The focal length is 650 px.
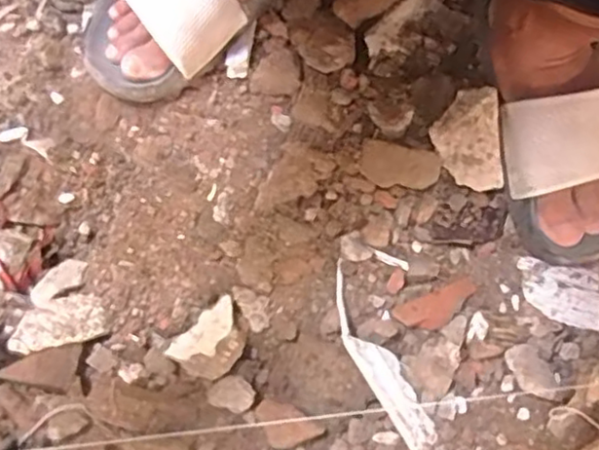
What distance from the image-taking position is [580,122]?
509 millimetres

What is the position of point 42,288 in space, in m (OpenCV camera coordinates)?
(-0.207, 0.051, 0.513)

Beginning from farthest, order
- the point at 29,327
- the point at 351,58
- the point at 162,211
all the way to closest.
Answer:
the point at 351,58 → the point at 162,211 → the point at 29,327

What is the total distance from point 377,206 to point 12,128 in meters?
0.310

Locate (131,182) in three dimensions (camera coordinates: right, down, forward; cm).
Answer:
(-13.9, -3.5, 53.0)

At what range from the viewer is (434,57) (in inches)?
23.02

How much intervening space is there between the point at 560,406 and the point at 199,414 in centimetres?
26.4

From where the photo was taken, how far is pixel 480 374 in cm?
49.7

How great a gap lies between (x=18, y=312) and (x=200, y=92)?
23.9 cm

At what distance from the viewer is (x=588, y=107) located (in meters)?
0.508

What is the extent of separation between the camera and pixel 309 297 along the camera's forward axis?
0.508 metres

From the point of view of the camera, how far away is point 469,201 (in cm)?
55.4

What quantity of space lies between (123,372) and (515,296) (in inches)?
12.50

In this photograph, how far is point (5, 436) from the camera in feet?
1.511

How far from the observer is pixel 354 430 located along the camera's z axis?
47.8 cm

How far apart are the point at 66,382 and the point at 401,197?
30.3 cm

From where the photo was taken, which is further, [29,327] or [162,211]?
[162,211]

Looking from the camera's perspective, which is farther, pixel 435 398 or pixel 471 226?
pixel 471 226

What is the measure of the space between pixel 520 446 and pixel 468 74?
32.3cm

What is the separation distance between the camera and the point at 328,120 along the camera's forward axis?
561mm

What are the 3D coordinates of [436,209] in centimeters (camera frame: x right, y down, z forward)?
(11.5, -1.3, 54.8)

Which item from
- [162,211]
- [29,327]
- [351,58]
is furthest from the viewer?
[351,58]
